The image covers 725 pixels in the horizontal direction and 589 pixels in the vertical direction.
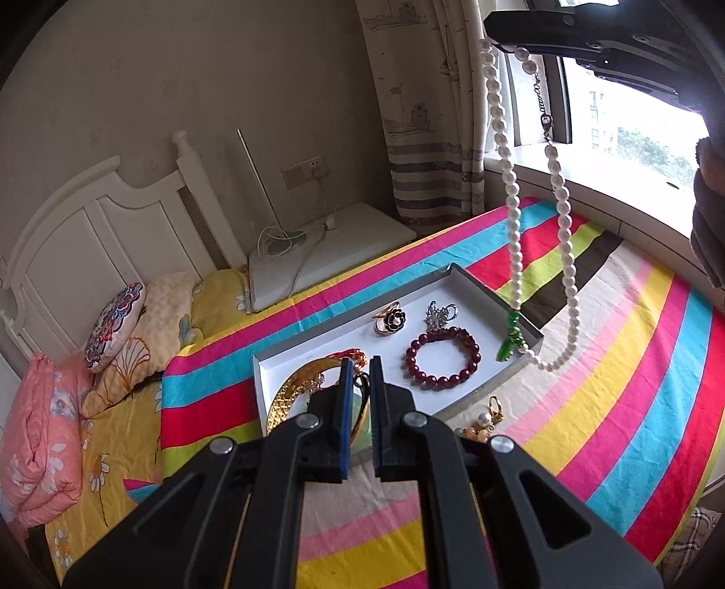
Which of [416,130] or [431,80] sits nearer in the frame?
[431,80]

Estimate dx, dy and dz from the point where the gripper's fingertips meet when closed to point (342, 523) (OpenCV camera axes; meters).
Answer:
(-0.016, 0.157, 0.051)

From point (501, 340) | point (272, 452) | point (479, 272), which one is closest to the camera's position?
point (272, 452)

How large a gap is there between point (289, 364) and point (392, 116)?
0.770 meters

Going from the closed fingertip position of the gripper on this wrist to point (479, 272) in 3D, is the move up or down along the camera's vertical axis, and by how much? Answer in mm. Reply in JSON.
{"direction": "up", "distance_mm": 73}

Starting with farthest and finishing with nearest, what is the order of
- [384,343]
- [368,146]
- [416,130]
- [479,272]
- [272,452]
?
[368,146], [416,130], [479,272], [384,343], [272,452]

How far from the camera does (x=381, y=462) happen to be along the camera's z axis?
6.4cm

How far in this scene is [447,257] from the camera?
42.8cm

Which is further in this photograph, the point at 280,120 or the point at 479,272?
the point at 280,120

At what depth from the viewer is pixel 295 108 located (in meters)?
0.825

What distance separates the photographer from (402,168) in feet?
2.657

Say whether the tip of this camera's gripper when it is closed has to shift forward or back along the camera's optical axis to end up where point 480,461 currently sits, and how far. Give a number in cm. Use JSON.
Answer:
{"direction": "back", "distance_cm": 6.8}

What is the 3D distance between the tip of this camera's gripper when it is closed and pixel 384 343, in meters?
0.199

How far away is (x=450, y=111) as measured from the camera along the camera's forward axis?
2.082 ft

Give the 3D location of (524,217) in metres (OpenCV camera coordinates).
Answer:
(0.317, -0.159, 0.462)

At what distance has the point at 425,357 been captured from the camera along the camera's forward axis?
296mm

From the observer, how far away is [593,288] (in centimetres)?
29.1

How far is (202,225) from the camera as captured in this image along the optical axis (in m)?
0.896

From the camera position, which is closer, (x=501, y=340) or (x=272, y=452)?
(x=272, y=452)

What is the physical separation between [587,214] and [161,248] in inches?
50.85

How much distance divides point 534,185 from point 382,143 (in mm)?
704

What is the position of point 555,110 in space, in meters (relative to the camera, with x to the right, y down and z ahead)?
(0.653, -0.632, 0.606)

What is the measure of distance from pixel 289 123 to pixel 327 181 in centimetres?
27.9

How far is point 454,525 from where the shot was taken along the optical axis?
0.039 metres

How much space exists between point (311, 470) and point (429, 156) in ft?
2.884

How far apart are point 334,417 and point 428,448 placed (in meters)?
0.031

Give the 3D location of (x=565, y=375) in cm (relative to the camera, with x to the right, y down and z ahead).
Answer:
(21.1, 7.9, 22.5)
